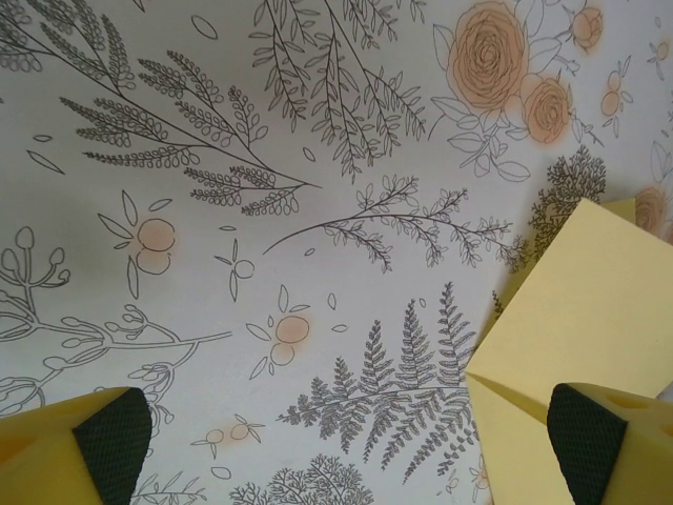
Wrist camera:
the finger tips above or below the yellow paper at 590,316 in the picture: below
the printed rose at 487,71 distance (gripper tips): 5.4 in
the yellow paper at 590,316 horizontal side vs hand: right
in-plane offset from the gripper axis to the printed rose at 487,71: right by 2.2 in / up by 2.6 in
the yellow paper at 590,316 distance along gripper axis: 3.5 in
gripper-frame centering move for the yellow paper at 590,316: right by 4.5 in / down by 1.5 in
